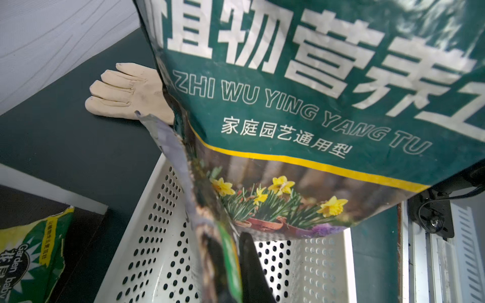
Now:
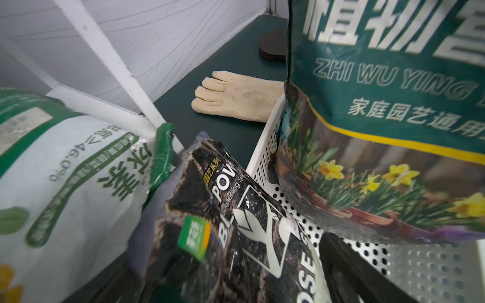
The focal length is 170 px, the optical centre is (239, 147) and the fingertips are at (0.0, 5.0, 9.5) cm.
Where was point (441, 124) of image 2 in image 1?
[302, 141]
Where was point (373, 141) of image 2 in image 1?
[252, 158]
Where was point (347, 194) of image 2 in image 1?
[243, 206]
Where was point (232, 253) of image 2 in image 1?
out of view
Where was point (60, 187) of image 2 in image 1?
out of view
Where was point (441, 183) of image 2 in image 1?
[310, 190]
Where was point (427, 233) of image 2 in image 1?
[307, 231]
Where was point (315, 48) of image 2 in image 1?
[167, 57]
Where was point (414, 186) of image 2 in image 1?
[293, 194]
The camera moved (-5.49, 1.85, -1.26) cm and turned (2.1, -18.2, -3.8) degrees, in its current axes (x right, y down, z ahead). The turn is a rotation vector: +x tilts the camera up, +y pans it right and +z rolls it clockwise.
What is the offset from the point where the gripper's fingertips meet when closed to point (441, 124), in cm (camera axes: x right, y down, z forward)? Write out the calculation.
Same point in image 1: (302, 141)
Lens distortion: small
Corrected for the turn = (302, 141) rotated by (-2.1, 18.2, 3.8) degrees = (374, 154)
Shift in x = 374 - 441 = -67 px
Pixels from centre = 374 - 239 = 135 px
Depth = (focal length * move right - pixels from centre * move ahead) / shift = (170 * (-5.49) - 135 * (-1.26)) / (-67) = (-933.3 - (-170.1)) / (-67) = -763.2 / (-67) = 11.4 cm
Right of the camera ~ 13.6 cm
Down from the camera ~ -1.4 cm
From the fingertips = (right, down, depth) - fingertips = (13.6, -1.4, 11.4) - (0.0, 5.0, 9.5) = (13.6, -6.4, 1.9) cm
Is that point where the fingertips would close? no
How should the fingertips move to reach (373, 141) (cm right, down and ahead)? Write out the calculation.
Same point in image 1: (252, 158)
Lens distortion: small
Corrected for the turn = (252, 158) rotated by (-2.1, 18.2, 3.8) degrees = (309, 168)
Shift in x = 309 - 373 = -64 px
Pixels from centre = 309 - 239 = 70 px
Depth = (focal length * move right - pixels from centre * move ahead) / shift = (170 * (-5.49) - 70 * (-1.26)) / (-64) = (-933.3 - (-88.2)) / (-64) = -845.1 / (-64) = 13.2 cm
Right of the camera = (x - centre x) * depth / focal length = (373 - 239) * 13.2 / 170 = 10.4 cm
Down from the camera = (y - centre y) * depth / focal length = (141 - 147) * 13.2 / 170 = -0.5 cm
From the fingertips = (right, down, depth) - fingertips = (10.4, -0.5, 13.2) - (0.0, 5.0, 9.5) = (10.4, -5.5, 3.7) cm
Is that point where the fingertips would close? no
